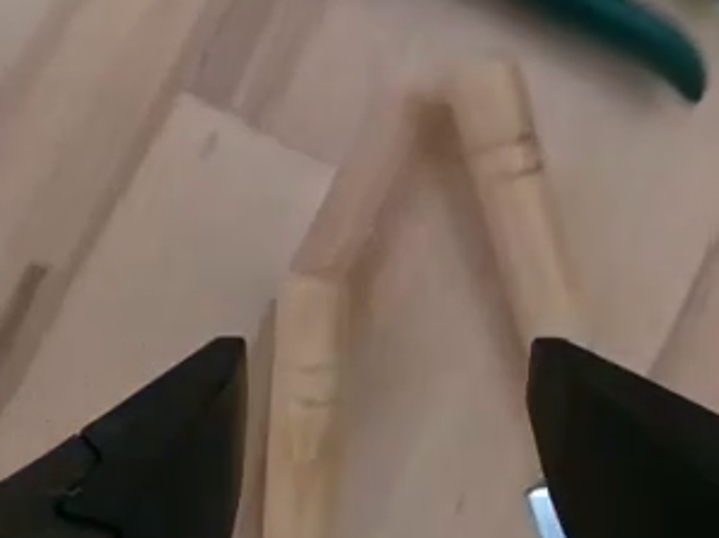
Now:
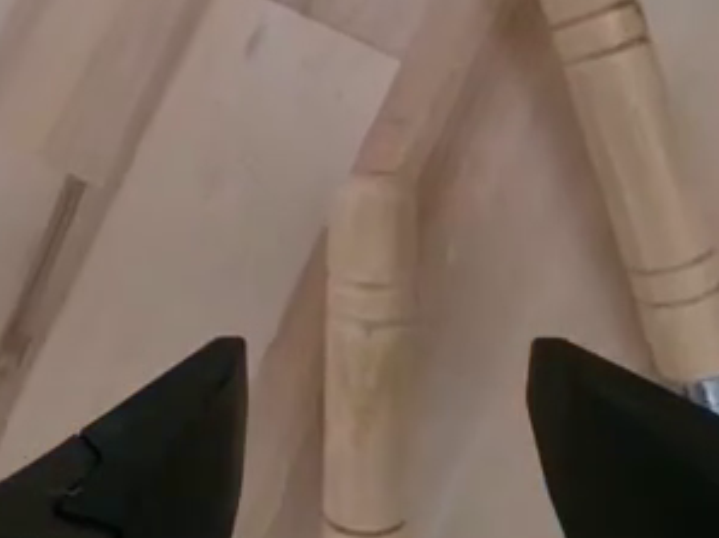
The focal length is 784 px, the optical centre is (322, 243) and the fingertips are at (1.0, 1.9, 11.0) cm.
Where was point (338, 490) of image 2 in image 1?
out of view
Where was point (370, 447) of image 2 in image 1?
[307, 513]
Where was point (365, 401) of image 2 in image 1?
[304, 472]
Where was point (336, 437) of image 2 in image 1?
[276, 505]
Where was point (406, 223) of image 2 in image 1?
[340, 314]
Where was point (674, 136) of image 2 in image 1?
[564, 245]
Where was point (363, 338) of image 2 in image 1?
[304, 416]
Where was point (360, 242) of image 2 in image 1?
[302, 332]
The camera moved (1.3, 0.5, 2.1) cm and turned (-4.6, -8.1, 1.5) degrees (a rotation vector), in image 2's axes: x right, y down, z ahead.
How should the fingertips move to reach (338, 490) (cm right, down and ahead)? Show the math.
In image 1: out of view, so can't triangulate
Depth by eye ≈ 15.5 cm
Right of the camera = (x - centre x) * depth / focal length = (338 - 322) * 15.5 / 784 = 0.3 cm
Down from the camera = (y - centre y) * depth / focal length = (490 - 243) * 15.5 / 784 = 4.9 cm
From the fingertips = (right, down, depth) - fingertips = (0.3, 4.9, 15.5) - (1.0, 1.9, 11.0) = (-0.7, 3.0, 4.5) cm
If I closed now, would that point be between the fingertips? no
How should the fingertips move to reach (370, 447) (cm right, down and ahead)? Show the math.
In image 1: (307, 513)
Lens distortion: small
Corrected for the turn = (307, 513) rotated by (4.6, 8.1, -1.5) degrees = (424, 445)
Disparity in x = 424 - 370 = 54 px
Pixels from centre = 424 - 322 = 102 px
Depth = (focal length * move right - pixels from centre * move ahead) / disparity = (784 * 1.3 - 102 * 2.1) / 54 = (1019.2 - 214.2) / 54 = 805 / 54 = 14.9 cm
Right of the camera = (x - centre x) * depth / focal length = (370 - 322) * 14.9 / 784 = 0.9 cm
Down from the camera = (y - centre y) * depth / focal length = (447 - 243) * 14.9 / 784 = 3.9 cm
From the fingertips = (right, down, depth) - fingertips = (0.9, 3.9, 14.9) - (1.0, 1.9, 11.0) = (-0.1, 2.0, 3.9) cm
If I closed now, would that point be between the fingertips? no
